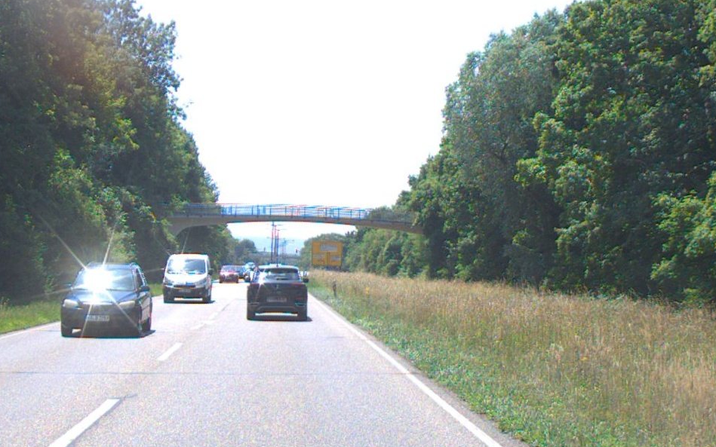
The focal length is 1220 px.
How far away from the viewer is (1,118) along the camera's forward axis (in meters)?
42.7

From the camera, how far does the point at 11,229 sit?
52397 mm

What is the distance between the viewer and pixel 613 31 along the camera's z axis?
48329mm

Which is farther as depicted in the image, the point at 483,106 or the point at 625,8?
the point at 483,106

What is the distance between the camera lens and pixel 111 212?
240ft

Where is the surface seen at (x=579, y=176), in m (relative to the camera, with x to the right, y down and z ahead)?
(8.35, -1.69, 46.66)

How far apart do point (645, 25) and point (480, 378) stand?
1223 inches

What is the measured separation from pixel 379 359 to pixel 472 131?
1810 inches

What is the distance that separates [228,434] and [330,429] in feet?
3.61

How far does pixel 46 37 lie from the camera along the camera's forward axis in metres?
45.0

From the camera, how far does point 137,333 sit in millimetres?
26703

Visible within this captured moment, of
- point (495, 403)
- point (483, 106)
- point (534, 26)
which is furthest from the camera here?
point (534, 26)

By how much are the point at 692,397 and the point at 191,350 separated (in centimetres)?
1217

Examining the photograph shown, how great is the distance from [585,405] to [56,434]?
6.20m

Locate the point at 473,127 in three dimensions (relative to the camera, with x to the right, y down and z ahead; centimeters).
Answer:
(617, -491, 6592)

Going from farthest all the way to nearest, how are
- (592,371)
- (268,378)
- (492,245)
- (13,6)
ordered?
(492,245)
(13,6)
(268,378)
(592,371)

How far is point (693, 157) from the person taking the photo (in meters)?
42.4

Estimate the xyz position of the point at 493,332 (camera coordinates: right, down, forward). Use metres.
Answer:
(2.47, 1.91, 22.44)

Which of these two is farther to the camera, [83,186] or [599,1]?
[83,186]

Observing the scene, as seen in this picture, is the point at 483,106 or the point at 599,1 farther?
the point at 483,106

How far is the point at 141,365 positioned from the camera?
18395 millimetres

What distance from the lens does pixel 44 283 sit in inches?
1991

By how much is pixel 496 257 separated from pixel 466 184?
1094 centimetres
